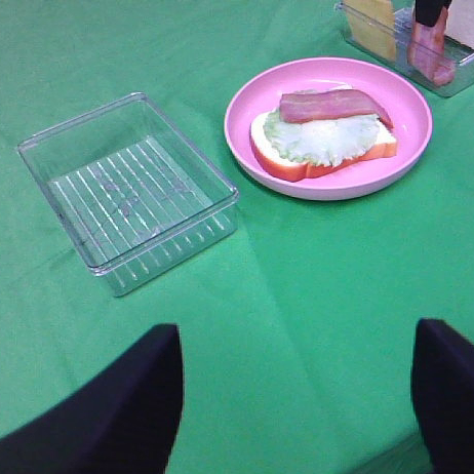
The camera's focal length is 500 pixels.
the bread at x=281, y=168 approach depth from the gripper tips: 37.4 cm
